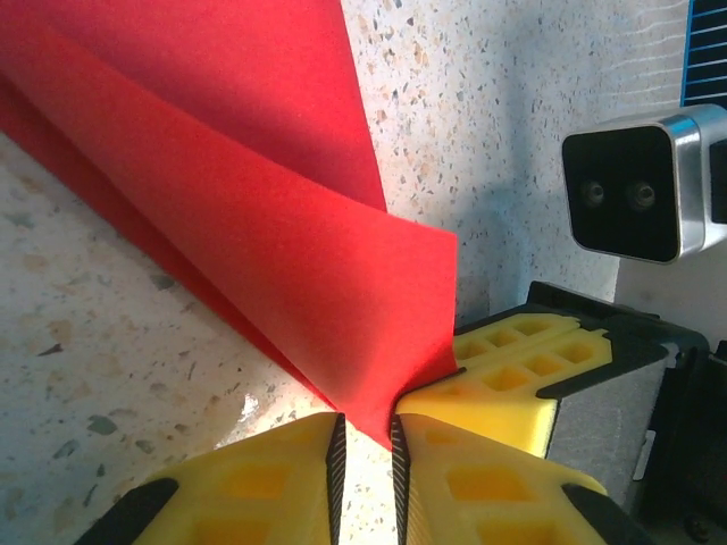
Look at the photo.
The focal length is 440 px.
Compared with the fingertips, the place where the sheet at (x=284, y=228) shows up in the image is higher.
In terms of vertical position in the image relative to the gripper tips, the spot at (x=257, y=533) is further down.
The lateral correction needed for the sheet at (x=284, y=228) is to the left.
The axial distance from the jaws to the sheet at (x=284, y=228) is 7 millimetres.
